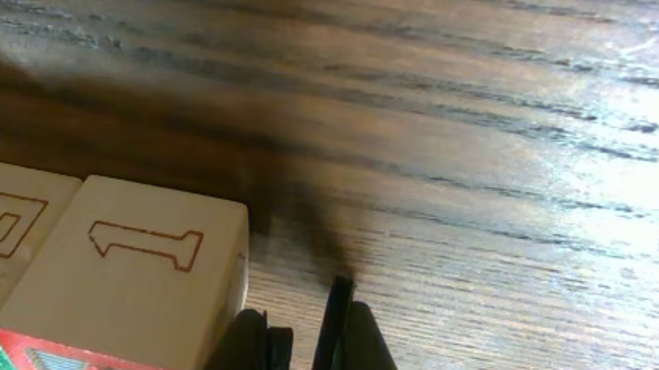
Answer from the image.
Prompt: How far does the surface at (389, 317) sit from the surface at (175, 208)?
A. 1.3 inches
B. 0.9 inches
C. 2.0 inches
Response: C

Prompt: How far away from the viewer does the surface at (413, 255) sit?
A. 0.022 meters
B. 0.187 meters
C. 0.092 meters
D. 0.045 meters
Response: C

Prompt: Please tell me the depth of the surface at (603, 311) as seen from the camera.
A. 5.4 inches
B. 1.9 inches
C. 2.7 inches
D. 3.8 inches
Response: D

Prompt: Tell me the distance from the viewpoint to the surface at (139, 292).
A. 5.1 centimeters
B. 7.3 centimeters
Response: B

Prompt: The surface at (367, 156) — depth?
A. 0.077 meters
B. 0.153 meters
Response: A

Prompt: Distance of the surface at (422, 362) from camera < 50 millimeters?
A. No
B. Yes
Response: A

